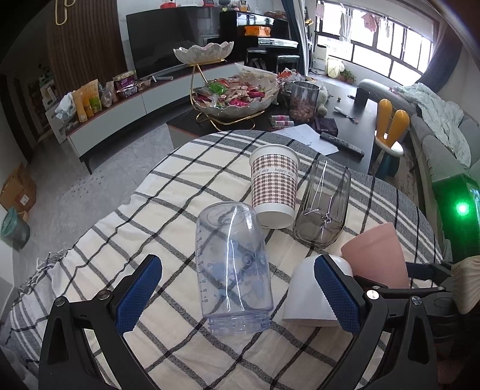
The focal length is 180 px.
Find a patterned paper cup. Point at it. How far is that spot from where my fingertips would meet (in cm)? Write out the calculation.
Where the fingertips would meet: pixel (237, 252), depth ≈ 13.1 cm
Patterned paper cup: pixel (274, 164), depth ≈ 21.8 cm
Ahead = object depth - fingertip depth = 21.8 - 13.1 = 8.7 cm
Right of the fingertips ≈ 4.4 cm
Down from the fingertips ≈ -8.3 cm
Distance = sqrt(ahead^2 + right^2 + down^2) = sqrt(8.7^2 + 4.4^2 + (-8.3)^2) = 12.8 cm
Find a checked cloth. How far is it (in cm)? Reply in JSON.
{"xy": [172, 341], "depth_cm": 14.8}
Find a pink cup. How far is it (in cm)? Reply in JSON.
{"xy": [374, 255], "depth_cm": 14.2}
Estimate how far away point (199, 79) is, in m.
1.454
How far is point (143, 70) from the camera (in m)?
1.164
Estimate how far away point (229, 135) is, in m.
0.374
